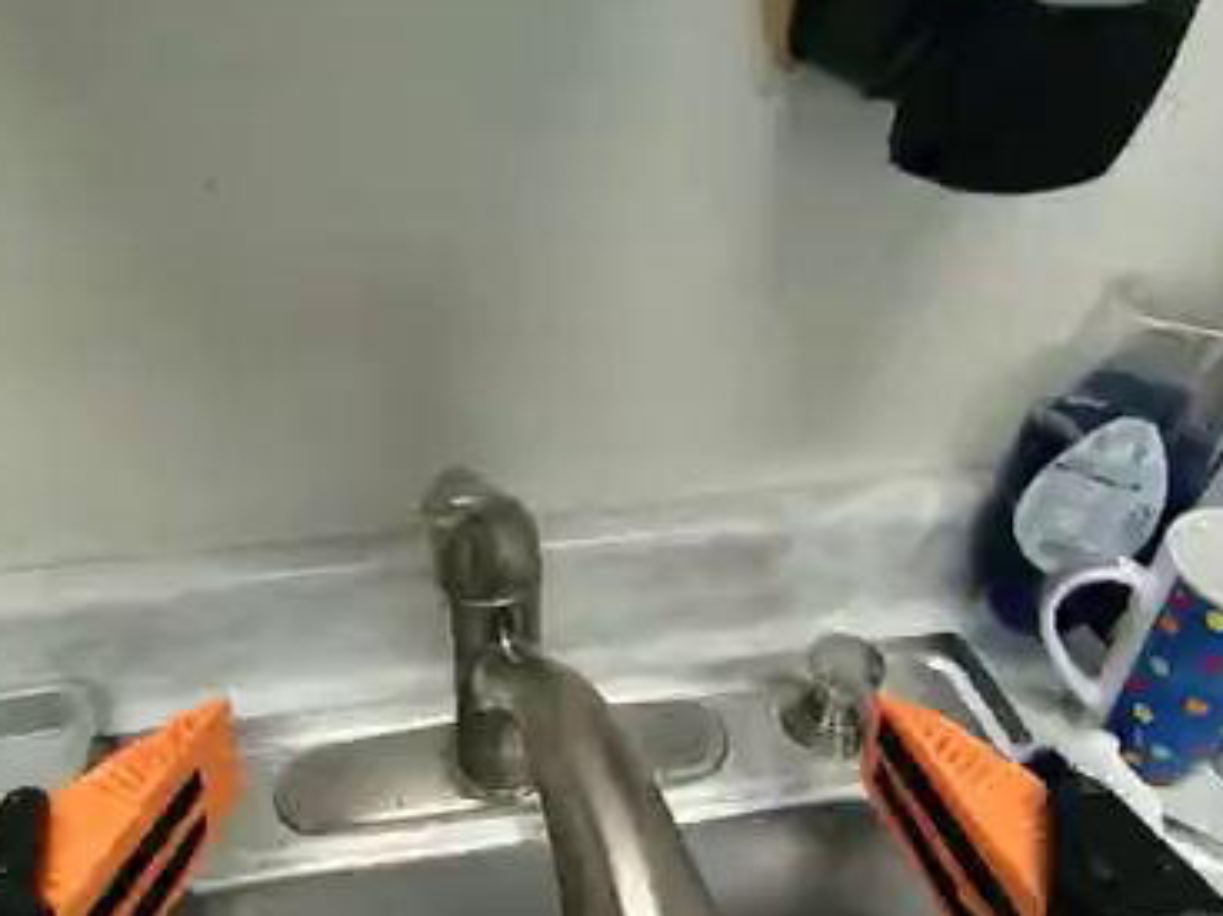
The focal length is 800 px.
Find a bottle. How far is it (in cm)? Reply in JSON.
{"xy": [1118, 448], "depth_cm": 40.3}
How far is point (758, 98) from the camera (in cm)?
34.4
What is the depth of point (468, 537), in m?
0.334
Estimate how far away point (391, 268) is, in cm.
37.0
